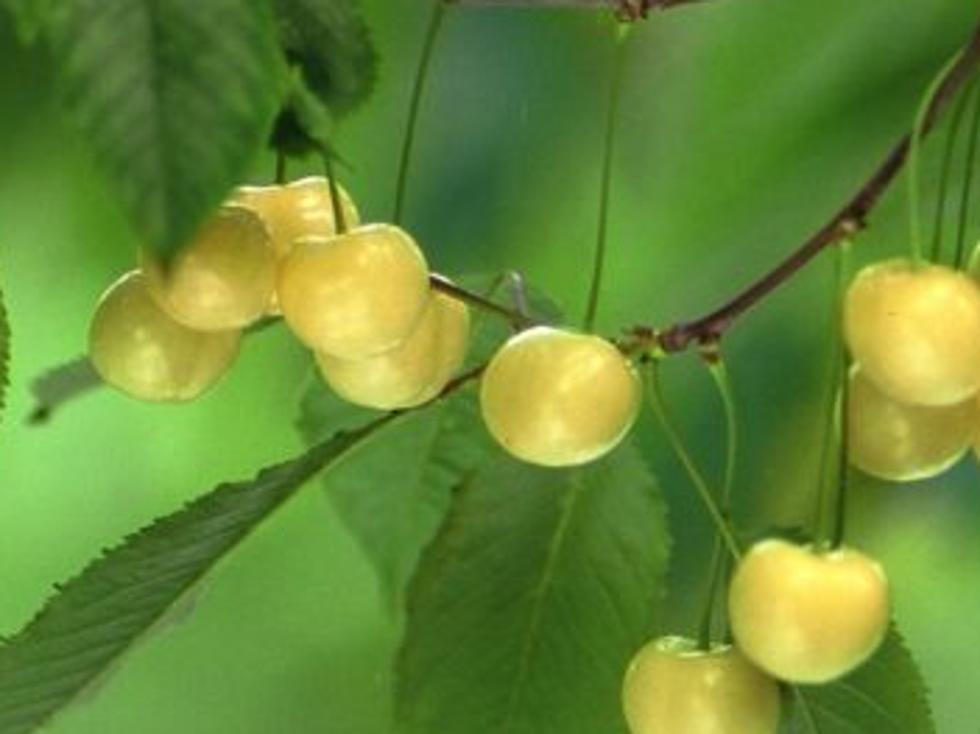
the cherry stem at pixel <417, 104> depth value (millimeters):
536
